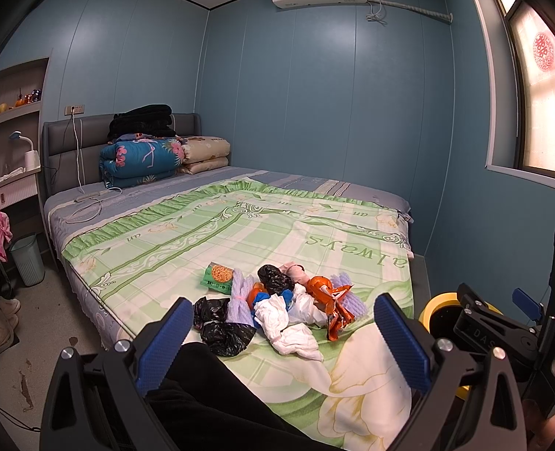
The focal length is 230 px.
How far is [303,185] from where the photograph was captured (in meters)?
1.621

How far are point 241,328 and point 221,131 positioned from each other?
2.404 metres

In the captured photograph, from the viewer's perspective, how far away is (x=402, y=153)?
1.547m

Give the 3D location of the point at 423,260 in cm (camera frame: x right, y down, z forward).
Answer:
(122.0, 28.2, 159.4)

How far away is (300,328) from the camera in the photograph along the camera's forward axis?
353 millimetres

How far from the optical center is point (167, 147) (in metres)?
1.521

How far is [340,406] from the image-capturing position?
0.757ft

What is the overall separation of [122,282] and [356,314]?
0.538 metres

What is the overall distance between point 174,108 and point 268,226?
2.248 m

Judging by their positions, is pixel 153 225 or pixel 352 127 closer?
pixel 153 225

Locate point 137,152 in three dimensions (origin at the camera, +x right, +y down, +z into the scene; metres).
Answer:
(-0.970, -0.515, 1.292)

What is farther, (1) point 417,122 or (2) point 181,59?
(2) point 181,59

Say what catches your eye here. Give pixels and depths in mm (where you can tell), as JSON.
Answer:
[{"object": "torn orange snack wrapper", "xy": [333, 302], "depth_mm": 389}, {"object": "crumpled white plastic bag", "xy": [296, 339], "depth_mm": 332}, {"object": "grey padded headboard", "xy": [63, 146]}, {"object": "flat green snack packet", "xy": [217, 277], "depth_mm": 458}]

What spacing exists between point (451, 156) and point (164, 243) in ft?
6.306

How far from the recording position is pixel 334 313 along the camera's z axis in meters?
0.373

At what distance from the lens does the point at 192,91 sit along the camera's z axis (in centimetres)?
229.3

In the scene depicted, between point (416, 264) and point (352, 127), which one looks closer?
point (416, 264)

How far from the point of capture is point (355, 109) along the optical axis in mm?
1619
